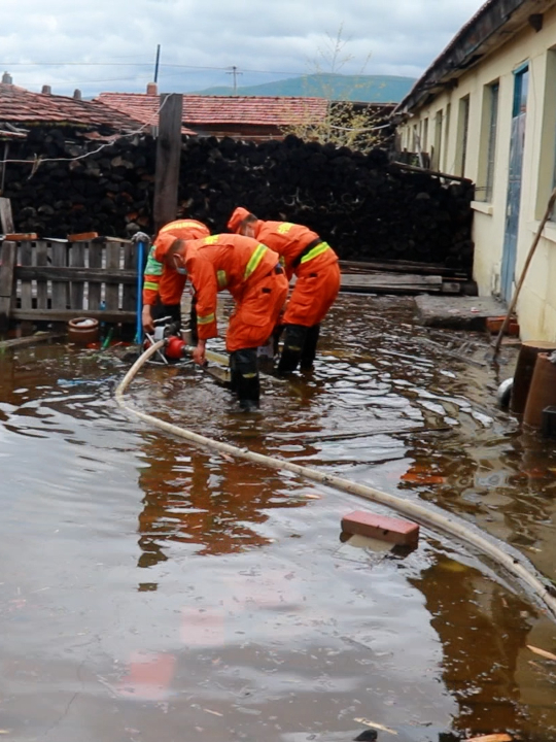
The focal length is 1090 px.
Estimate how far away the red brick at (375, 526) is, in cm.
538.7
